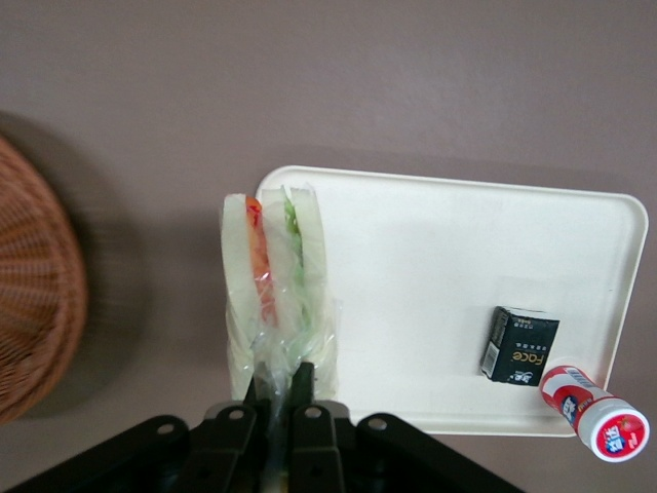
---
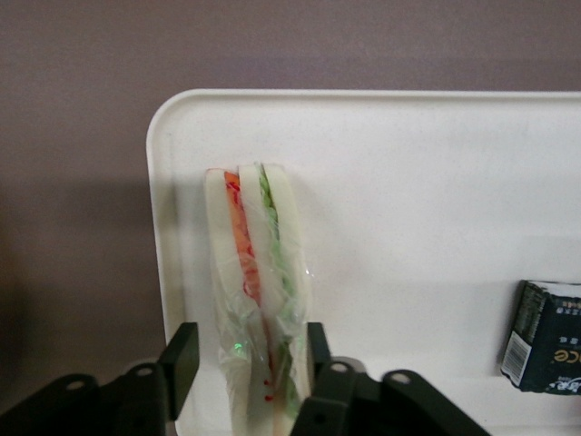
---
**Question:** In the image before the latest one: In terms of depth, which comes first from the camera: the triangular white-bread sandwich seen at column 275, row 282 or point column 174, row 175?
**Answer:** the triangular white-bread sandwich seen at column 275, row 282

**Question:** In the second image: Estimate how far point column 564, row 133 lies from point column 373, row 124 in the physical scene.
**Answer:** 120mm

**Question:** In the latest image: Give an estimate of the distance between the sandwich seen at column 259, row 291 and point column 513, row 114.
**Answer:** 187mm

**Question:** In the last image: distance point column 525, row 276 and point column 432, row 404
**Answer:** 192mm

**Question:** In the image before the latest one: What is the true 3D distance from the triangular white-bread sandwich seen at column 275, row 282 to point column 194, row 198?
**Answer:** 243mm

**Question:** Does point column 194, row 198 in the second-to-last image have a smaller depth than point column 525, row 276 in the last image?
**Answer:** no

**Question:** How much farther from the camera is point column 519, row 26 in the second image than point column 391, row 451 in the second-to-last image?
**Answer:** 103mm

